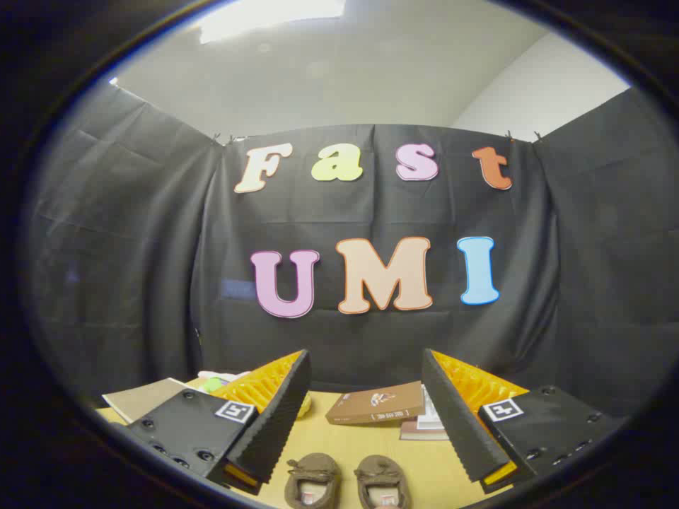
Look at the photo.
<question>So how far away from us is the booklet @ 426,423 in this picture? (in cm) No need to be exact. Answer in JSON.</question>
<answer>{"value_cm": 36}</answer>
<question>For this image, determine the depth of pixel 399,261. (in cm) No need to be exact. Answer in JSON.</question>
<answer>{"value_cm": 88}</answer>
<question>Depth check: which is nearer the camera, pixel 466,224 or pixel 247,281? Answer in JSON.</question>
<answer>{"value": "pixel 466,224"}</answer>
<question>Estimate how far from the lens pixel 302,190 is. (in cm) No need to be exact. Answer in JSON.</question>
<answer>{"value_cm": 106}</answer>
<question>Tell me: pixel 237,261 or pixel 399,260, which is nearer the camera? Answer in JSON.</question>
<answer>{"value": "pixel 399,260"}</answer>
<question>Roughly how far is the booklet @ 426,423 from pixel 399,261 in the actual scene? (in cm) No need to be exact. Answer in JSON.</question>
<answer>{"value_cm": 66}</answer>
<question>From the viewpoint of this shot, is pixel 204,316 under 65 centimeters away? Answer in JSON.</question>
<answer>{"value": false}</answer>
